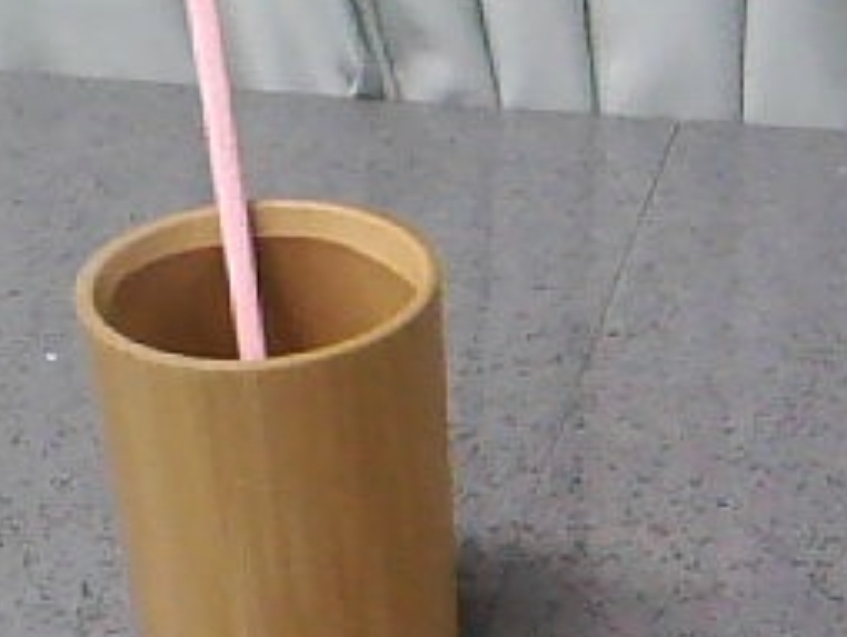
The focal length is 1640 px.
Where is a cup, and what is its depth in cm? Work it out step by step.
Location: (281, 481)
Edge pixels: (121, 510), (451, 493)
Apparent size = √((451 - 121)² + (510 - 493)²) = 330 px
Actual size ≈ 7.6 cm
Distance from the camera = focal length · actual size / apparent size = 1640 · 7.6 / 330 = 37.8 cm
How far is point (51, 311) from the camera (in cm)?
62.7
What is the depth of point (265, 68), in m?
0.82
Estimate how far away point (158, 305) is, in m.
0.40
